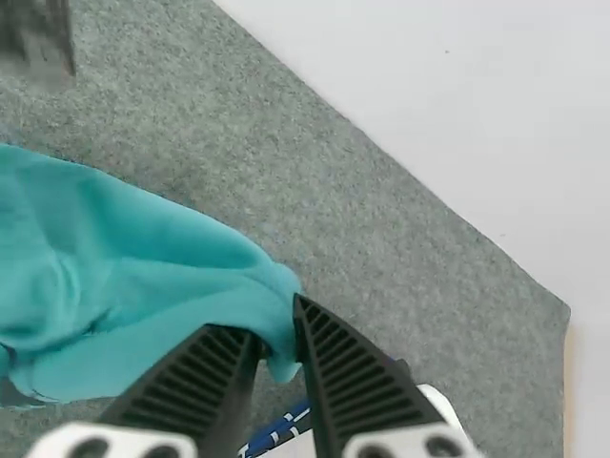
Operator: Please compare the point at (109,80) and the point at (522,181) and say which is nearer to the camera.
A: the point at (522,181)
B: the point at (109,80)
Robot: B
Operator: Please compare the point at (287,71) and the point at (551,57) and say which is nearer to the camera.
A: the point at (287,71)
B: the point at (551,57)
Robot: B
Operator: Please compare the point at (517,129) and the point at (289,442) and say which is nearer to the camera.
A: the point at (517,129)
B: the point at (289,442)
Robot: B
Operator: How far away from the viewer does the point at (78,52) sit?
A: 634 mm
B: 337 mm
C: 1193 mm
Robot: B
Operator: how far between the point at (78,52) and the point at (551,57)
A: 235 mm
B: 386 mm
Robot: B
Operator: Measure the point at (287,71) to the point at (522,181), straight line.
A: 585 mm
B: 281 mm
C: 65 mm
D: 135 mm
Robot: B
